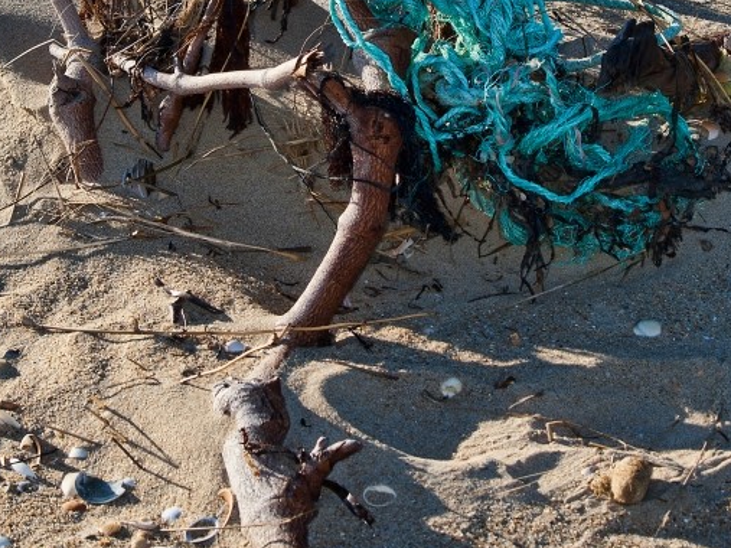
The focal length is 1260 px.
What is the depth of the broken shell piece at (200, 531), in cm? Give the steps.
Endpoints: (184, 531), (220, 531)
True size ≈ 6.8 cm
Size in the image = 220 − 184 = 36 px
Distance from the camera = focal length × true size ÷ size in the image = 1260 × 6.8 ÷ 36 = 238.0 cm
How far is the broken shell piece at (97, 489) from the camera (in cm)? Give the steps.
Endpoints: (61, 481), (123, 496)
True size ≈ 13.1 cm
Size in the image = √((123 − 61)² + (496 − 481)²) = 64 px
Distance from the camera = focal length × true size ÷ size in the image = 1260 × 13.1 ÷ 64 = 257.9 cm
